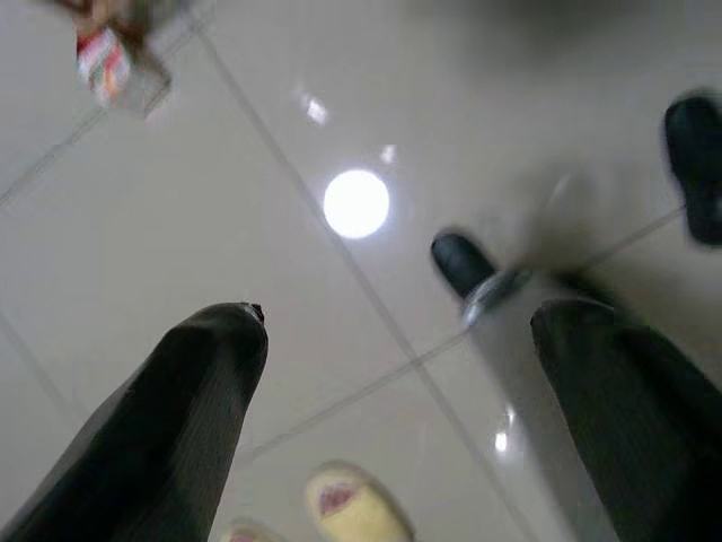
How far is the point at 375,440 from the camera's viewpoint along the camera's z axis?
0.710 meters

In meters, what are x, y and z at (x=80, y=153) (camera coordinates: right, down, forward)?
(-0.454, -0.187, 0.726)

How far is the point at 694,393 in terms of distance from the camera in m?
0.064

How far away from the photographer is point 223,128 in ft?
2.202

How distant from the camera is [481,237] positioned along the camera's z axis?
0.628m

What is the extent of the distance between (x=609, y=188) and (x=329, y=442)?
547 mm

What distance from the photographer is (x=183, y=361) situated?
0.231 feet

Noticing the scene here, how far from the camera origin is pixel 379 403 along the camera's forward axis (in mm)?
698

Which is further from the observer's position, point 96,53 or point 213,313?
point 96,53

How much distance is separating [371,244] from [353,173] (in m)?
0.103

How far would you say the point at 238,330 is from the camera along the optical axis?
0.279 ft

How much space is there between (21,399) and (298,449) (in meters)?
0.569

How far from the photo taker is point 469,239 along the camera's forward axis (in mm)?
626

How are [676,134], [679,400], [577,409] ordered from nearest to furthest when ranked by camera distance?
[679,400]
[577,409]
[676,134]

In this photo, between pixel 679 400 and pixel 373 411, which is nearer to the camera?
pixel 679 400

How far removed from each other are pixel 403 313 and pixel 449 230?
0.443ft

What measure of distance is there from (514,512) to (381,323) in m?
0.355

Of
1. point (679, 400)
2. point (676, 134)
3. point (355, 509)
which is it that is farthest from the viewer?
point (355, 509)

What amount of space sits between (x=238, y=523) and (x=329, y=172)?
23.88 inches

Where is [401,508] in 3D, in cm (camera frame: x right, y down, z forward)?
(5.4, 37.4, 72.4)

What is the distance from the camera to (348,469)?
0.724m

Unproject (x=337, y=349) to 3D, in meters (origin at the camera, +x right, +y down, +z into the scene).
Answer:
(-0.044, 0.118, 0.693)

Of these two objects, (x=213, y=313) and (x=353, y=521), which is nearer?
(x=213, y=313)
